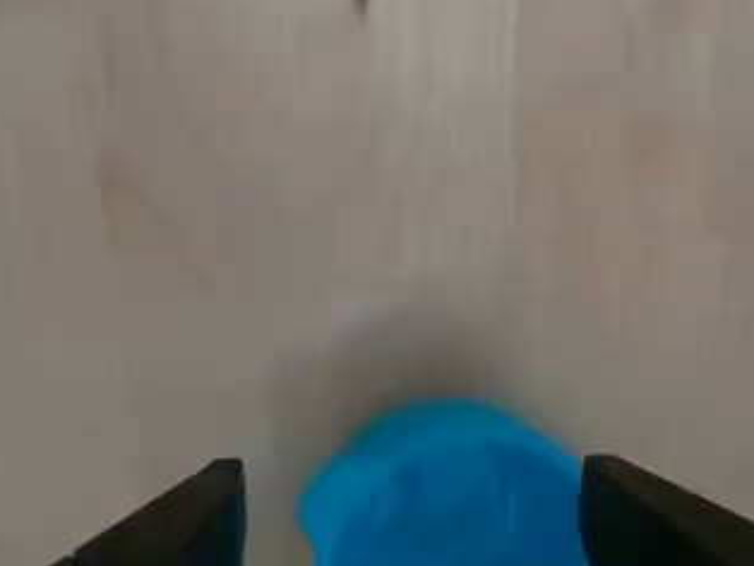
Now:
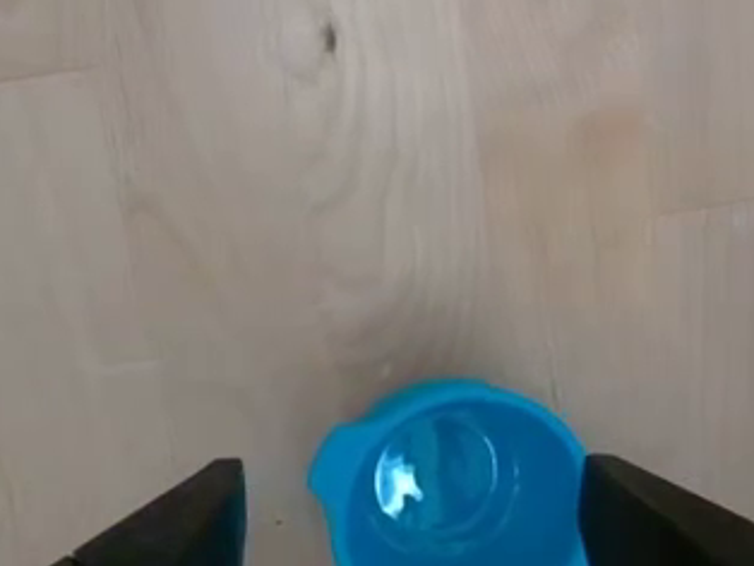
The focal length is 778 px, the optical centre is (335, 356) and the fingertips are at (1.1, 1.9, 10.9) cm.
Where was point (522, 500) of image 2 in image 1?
[522, 535]
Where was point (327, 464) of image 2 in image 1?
[320, 499]
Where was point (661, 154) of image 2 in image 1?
[715, 162]
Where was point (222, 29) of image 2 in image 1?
out of view
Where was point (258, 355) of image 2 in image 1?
[248, 358]
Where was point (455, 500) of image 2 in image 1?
[449, 529]
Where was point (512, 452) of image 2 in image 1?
[514, 485]
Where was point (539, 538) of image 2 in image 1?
out of view
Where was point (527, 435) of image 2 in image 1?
[538, 477]
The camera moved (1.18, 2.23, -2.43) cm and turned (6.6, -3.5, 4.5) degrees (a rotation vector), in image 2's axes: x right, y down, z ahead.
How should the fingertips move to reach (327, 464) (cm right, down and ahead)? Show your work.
Match in image 1: (320, 499)
Lens distortion: small
Corrected for the turn = (320, 499) rotated by (-6.6, 3.5, -4.5) degrees = (383, 593)
Parallax in y = 593 - 464 = 129 px
Pixels from centre = 593 - 356 = 237 px
Depth = (focal length × move down - pixels from centre × move ahead) / parallax = (778 × 2.23 - 237 × (-2.43)) / 129 = (1734.94 - (-575.91)) / 129 = 2310.85 / 129 = 17.9 cm
Right of the camera = (x - centre x) × depth / focal length = (327 - 335) × 17.9 / 778 = -0.2 cm
Down from the camera = (y - centre y) × depth / focal length = (464 - 356) × 17.9 / 778 = 2.5 cm
From the fingertips = (right, down, depth) - fingertips = (-0.2, 2.5, 17.9) - (1.1, 1.9, 10.9) = (-1.3, 0.6, 7.0) cm
If I closed now, would that point be between the fingertips? no
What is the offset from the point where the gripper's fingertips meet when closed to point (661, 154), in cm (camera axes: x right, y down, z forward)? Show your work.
Match in image 1: (715, 162)
Lens distortion: small
Corrected for the turn = (715, 162) rotated by (-6.6, 3.5, -4.5) degrees = (752, 219)
Parallax in x = 752 - 661 = 91 px
Pixels from centre = 752 - 335 = 417 px
Depth = (focal length × move right - pixels from centre × move ahead) / parallax = (778 × 1.18 - 417 × (-2.43)) / 91 = (918.04 - (-1013.31)) / 91 = 1931.35 / 91 = 21.2 cm
Right of the camera = (x - centre x) × depth / focal length = (661 - 335) × 21.2 / 778 = 8.9 cm
Down from the camera = (y - centre y) × depth / focal length = (154 - 356) × 21.2 / 778 = -5.5 cm
From the fingertips = (right, down, depth) - fingertips = (8.9, -5.5, 21.2) - (1.1, 1.9, 10.9) = (7.8, -7.4, 10.3) cm
If I closed now, would that point be between the fingertips? no
